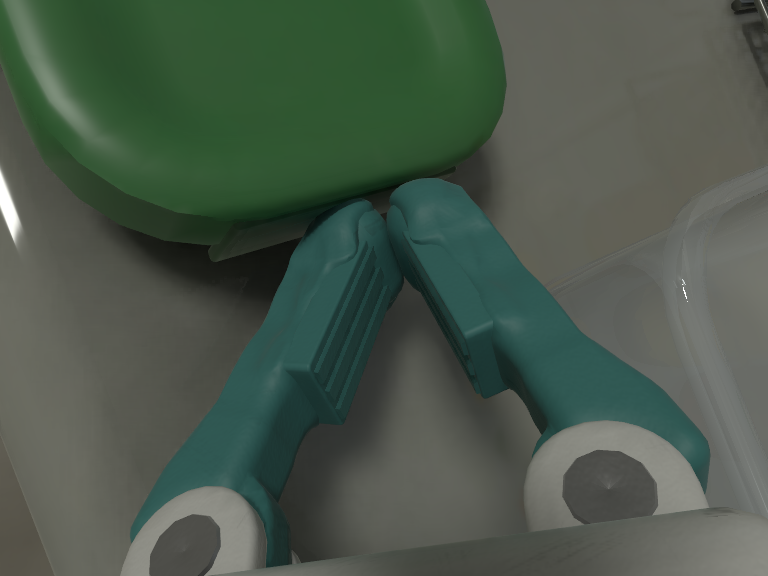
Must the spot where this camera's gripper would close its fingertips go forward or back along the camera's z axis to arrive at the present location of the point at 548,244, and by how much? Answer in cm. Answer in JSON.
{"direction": "forward", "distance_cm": 5.2}

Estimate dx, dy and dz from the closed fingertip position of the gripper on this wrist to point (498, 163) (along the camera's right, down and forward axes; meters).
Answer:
(0.031, -0.024, 0.050)

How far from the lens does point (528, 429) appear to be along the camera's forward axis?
0.157 m

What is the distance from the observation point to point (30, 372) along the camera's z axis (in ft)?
0.365

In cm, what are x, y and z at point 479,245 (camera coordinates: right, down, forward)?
(1.6, -0.7, 9.9)

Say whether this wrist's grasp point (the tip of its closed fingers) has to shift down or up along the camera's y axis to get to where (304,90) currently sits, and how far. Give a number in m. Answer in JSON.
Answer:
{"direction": "up", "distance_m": 0.025}

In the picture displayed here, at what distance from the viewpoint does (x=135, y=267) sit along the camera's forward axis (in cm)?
12.0

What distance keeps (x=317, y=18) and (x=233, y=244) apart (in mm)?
48

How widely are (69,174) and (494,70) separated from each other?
87 mm

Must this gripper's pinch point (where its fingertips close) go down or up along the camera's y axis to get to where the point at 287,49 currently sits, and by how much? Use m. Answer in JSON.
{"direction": "up", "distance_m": 0.033}

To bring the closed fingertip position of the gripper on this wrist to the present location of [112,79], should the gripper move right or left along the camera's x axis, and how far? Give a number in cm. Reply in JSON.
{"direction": "left", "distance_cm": 4.4}

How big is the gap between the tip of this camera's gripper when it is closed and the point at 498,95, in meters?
0.038

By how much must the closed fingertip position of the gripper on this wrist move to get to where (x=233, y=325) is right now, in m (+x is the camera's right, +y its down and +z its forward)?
(-0.035, 0.020, 0.005)

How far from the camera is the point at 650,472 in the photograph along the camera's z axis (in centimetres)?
6.2

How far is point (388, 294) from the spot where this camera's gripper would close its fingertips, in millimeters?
15

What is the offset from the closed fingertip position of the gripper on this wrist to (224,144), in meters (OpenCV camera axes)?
(-0.028, -0.011, -0.026)

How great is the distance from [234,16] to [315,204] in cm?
3.8

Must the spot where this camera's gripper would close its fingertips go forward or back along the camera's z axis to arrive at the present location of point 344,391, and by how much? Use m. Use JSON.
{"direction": "back", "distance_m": 0.023}

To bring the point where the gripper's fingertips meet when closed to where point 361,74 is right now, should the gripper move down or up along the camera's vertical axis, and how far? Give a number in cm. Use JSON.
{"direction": "up", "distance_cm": 3.0}

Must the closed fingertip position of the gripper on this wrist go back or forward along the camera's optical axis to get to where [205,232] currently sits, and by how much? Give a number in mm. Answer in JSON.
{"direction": "back", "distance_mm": 20}
